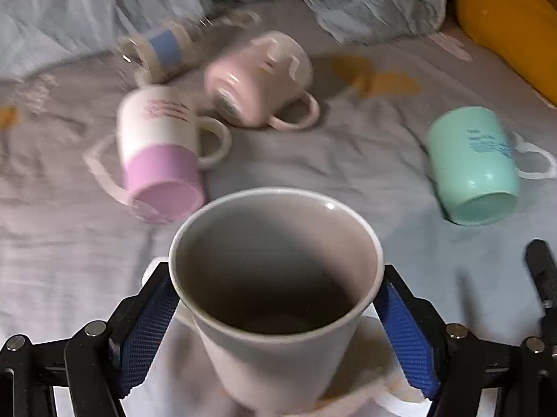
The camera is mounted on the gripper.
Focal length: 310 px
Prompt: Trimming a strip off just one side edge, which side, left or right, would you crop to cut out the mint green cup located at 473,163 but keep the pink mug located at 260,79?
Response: right

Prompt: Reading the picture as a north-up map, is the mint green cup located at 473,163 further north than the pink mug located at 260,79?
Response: no

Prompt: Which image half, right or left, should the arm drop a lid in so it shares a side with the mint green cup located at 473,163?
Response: right

